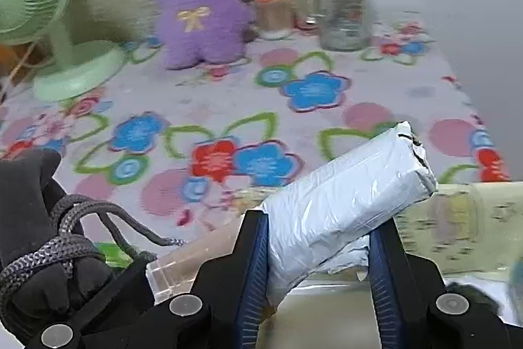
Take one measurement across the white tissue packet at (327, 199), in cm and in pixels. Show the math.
Physical size ~ 2.2 cm
Edges: (309, 173), (357, 239)
Size in pixels = sqrt((357 - 309)**2 + (239 - 173)**2) = 82 px
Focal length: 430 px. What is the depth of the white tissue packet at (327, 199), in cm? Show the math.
Distance = focal length * physical size / size in pixels = 430 * 2.2 / 82 = 11.5 cm
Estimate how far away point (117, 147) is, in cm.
46.0
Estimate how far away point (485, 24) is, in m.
0.736
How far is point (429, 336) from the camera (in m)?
0.074
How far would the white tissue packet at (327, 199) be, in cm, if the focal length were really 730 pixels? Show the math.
Distance = focal length * physical size / size in pixels = 730 * 2.2 / 82 = 19.6 cm
